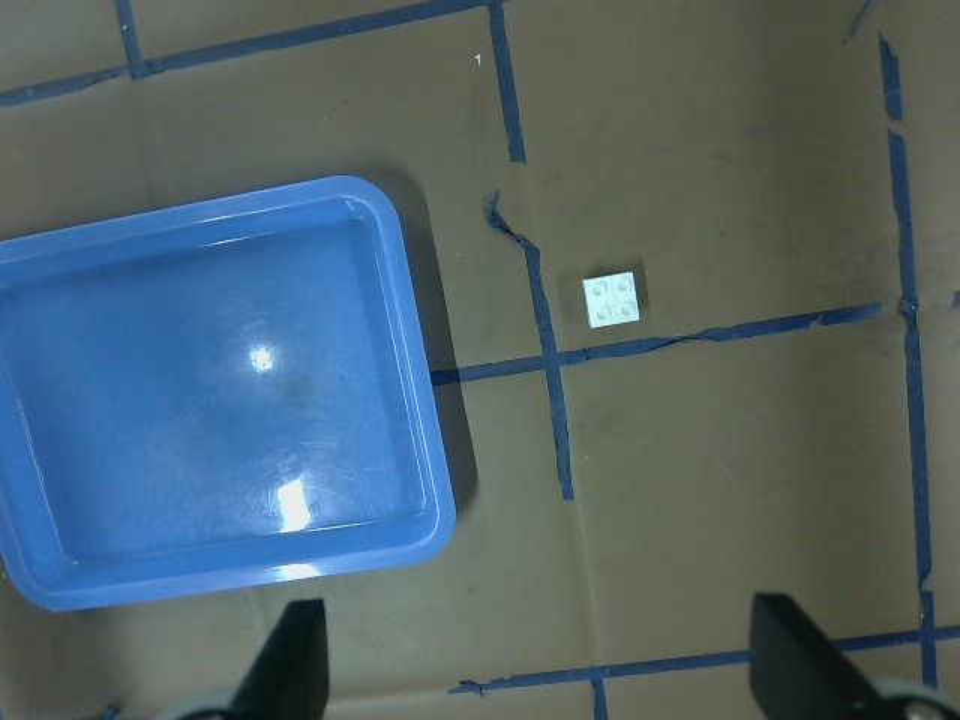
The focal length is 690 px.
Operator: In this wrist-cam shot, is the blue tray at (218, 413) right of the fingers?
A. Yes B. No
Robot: B
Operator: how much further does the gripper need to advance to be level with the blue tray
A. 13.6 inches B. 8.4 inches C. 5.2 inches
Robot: A
